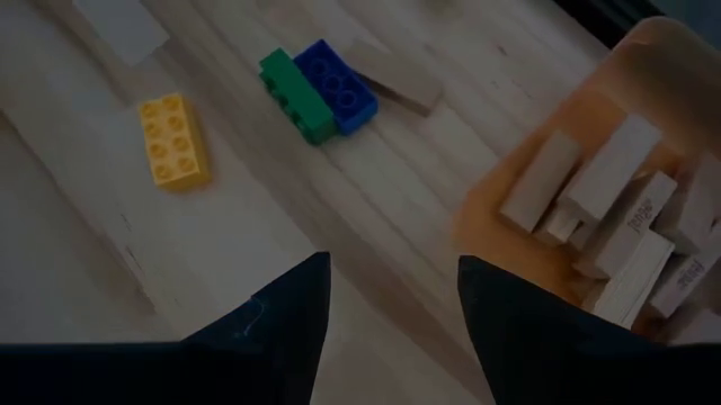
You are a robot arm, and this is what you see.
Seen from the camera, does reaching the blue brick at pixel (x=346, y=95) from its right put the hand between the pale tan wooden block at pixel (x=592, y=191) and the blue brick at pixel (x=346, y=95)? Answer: Yes
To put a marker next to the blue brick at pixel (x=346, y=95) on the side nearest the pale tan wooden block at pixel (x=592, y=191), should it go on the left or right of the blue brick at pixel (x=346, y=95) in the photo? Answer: Right
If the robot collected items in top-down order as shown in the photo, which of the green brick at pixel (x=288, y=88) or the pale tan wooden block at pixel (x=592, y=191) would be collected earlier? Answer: The green brick
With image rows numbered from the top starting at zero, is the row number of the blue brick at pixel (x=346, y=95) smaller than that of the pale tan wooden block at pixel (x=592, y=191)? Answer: Yes
